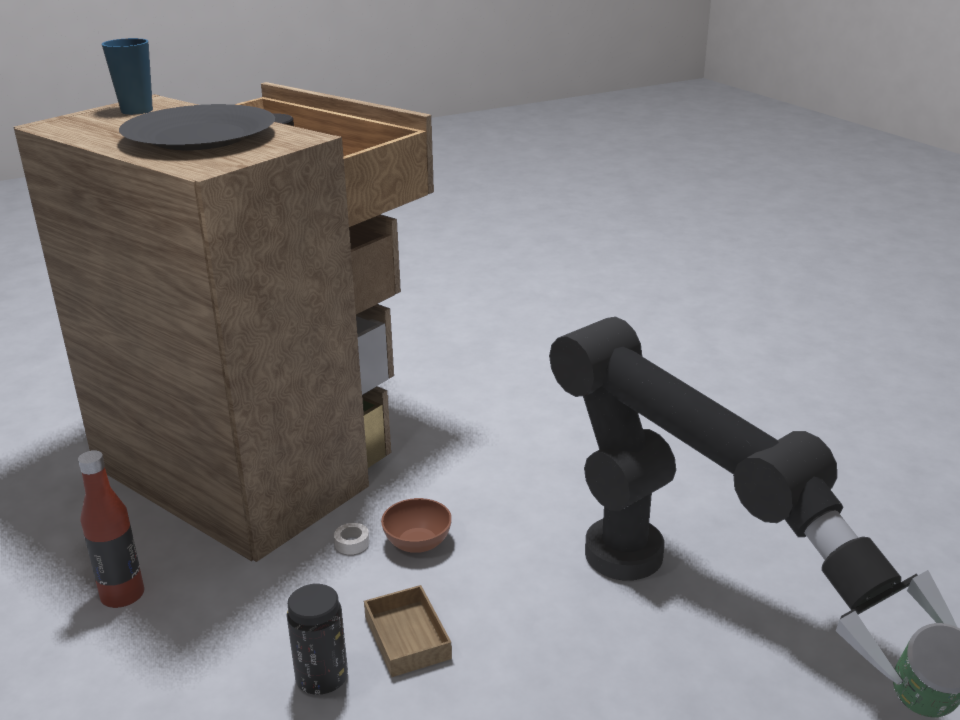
Depth reading at the cup @ <130, 73>? In cm, please.

143

Depth reading at the tray @ <407, 630>? In cm, please.

133

Depth reading at the bowl @ <416, 524>? In cm, please.

152

Depth reading at the plate @ <197, 126>? In cm, please.

139

Depth reading at the point at <934, 332>? In cm, please.

209

Depth reading at the point at <274, 395>? In cm, please.

139

What's the camera's distance to the point at <676, 123>? In cm, please.

356

How far does the camera sit from the point at <413, 528>? In cm, please.

152

